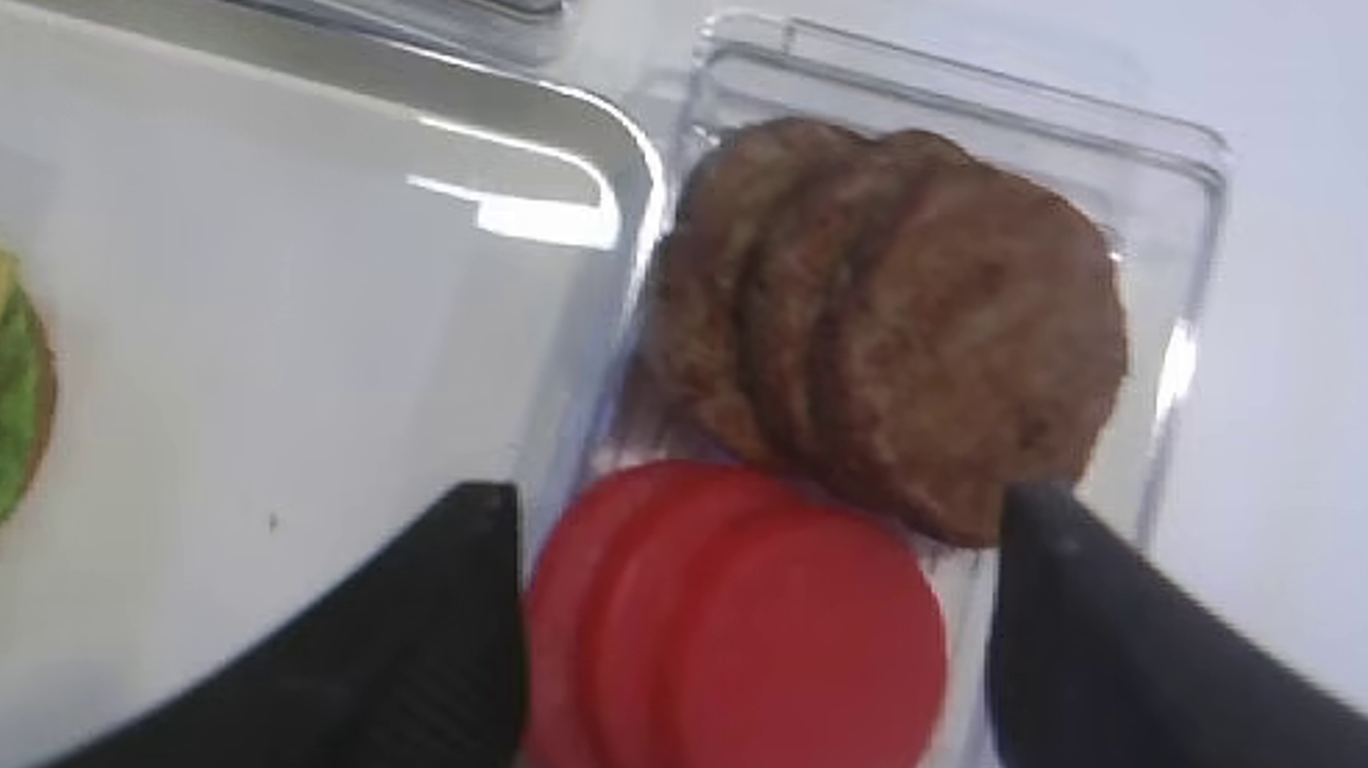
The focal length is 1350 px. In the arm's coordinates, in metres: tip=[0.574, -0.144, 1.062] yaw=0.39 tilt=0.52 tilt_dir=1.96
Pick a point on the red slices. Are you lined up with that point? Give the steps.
Red slices: at (746, 658)
Spot straight below the gripper: (756, 532)
Gap right in the picture ≈ -0.002 m
Gap up in the picture ≈ -0.028 m
Picture right, in the arm's axes = (cos(yaw), sin(yaw)) = (cos(0.39), sin(0.39)) = (0.925, 0.380)
Picture up, in the arm's axes = (-sin(yaw), cos(yaw)) = (-0.380, 0.925)
Move = gap right * picture right + gap up * picture up = -0.002 * (0.925, 0.380) + (-0.028) * (-0.380, 0.925) = (0.009, -0.027) m
New position = tip + move = (0.574, -0.144) + (0.009, -0.027) = (0.583, -0.171) m
Distance to move = sqrt(0.009^2 + (-0.027)^2) = 0.028 m
Lined up (within 0.02 m)? 0.028 >= 0.02, so no
